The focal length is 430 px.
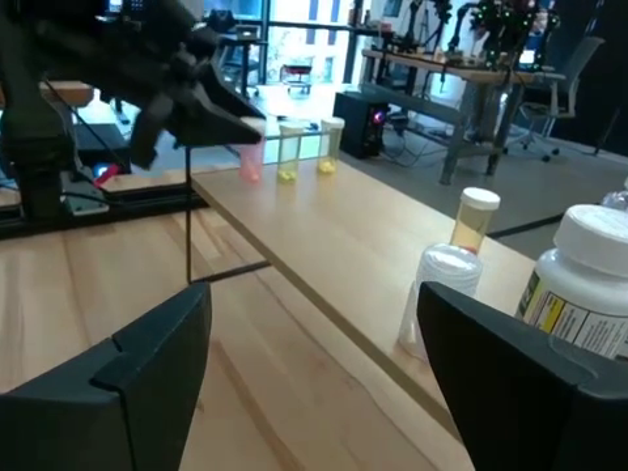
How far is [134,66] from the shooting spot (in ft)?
1.124

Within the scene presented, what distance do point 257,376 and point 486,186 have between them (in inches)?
128.46

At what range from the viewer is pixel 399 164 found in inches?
139.56

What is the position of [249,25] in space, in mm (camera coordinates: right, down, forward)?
(-729, -2351, 4678)

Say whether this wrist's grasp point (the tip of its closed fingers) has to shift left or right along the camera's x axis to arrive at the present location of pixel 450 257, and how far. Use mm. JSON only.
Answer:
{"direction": "right", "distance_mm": 71}

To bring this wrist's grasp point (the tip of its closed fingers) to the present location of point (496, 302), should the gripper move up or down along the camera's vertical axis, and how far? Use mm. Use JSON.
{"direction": "down", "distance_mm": 30}

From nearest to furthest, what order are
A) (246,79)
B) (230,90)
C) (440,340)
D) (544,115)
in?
(440,340) < (230,90) < (544,115) < (246,79)

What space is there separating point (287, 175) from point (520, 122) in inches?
178.92

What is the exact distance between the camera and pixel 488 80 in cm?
307.4

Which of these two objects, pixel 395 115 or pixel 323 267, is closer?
pixel 323 267

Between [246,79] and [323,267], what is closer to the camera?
[323,267]

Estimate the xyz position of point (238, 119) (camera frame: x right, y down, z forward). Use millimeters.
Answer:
(-69, -106, 385)

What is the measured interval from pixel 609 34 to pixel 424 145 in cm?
181.6

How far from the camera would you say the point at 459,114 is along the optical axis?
10.233 feet

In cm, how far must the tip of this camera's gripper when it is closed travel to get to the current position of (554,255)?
16.0

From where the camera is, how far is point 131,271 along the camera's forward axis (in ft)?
1.731

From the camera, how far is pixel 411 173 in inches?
133.09

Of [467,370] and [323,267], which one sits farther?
[323,267]

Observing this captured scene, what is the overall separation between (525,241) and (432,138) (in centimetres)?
131.1

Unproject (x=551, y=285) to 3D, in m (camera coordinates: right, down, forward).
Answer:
(0.115, 0.024, 0.214)

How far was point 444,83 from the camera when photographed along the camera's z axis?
135.57 inches

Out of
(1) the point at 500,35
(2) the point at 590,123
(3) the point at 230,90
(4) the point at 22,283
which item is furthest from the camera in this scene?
(2) the point at 590,123

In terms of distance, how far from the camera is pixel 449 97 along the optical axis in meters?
3.522

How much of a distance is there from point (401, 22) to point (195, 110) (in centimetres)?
411.3

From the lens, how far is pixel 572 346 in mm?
77

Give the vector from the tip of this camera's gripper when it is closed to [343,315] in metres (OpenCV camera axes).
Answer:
(0.016, 0.035, 0.170)

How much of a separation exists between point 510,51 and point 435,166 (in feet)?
3.303
